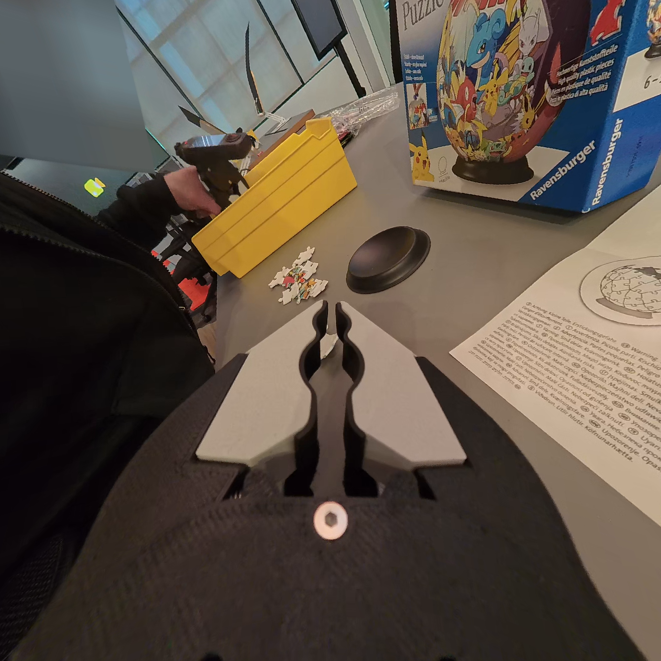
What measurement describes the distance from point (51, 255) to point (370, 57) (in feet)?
17.885

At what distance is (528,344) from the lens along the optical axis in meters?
0.154

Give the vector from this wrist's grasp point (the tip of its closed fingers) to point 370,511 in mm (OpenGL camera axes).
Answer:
(7, -48, 101)

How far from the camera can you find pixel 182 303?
16.64 inches

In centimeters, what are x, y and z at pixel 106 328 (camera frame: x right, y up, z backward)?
(-19.6, 0.1, -24.3)

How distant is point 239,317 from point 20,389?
23.7 cm

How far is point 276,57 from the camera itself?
3943mm

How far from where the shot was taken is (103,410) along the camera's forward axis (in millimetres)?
226

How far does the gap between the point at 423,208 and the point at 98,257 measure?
32.4cm

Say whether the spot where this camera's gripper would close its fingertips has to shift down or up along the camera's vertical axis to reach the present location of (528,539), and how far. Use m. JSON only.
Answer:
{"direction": "down", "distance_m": 0.053}

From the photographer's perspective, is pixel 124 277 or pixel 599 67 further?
pixel 124 277

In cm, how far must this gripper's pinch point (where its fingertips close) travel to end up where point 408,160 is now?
37.7

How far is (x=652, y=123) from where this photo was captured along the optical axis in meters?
0.149

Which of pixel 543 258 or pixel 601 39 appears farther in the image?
pixel 543 258

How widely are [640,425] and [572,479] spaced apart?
0.034m

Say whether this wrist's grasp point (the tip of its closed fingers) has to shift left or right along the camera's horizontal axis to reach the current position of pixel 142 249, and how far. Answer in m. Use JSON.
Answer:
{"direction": "left", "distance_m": 0.227}

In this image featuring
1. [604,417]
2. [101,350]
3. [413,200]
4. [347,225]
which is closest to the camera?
[604,417]

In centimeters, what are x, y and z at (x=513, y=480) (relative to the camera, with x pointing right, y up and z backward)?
(4.0, -3.2, -6.0)

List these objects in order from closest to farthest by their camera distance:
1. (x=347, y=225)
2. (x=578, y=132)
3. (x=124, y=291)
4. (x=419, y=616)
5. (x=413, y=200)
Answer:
(x=419, y=616) < (x=578, y=132) < (x=124, y=291) < (x=413, y=200) < (x=347, y=225)

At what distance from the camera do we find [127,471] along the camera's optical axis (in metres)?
0.060

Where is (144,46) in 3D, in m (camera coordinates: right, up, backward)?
(-2.369, 3.618, -3.530)

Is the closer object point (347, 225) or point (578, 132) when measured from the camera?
point (578, 132)

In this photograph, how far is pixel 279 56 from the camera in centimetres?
394.3

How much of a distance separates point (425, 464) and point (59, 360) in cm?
26.8

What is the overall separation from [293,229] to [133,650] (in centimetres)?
49.6

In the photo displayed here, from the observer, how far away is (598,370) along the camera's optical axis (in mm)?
129

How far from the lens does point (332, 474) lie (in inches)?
6.76
